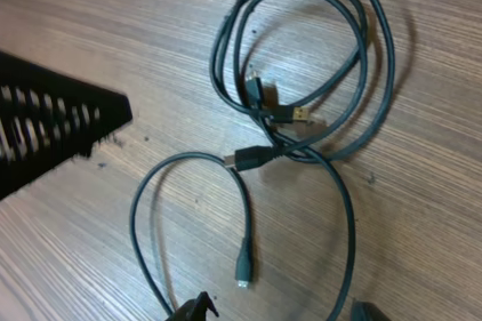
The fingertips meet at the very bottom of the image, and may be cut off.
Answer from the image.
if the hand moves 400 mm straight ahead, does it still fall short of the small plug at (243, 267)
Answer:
No.
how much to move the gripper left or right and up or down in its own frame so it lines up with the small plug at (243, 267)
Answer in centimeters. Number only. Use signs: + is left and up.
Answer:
(+4, -14)
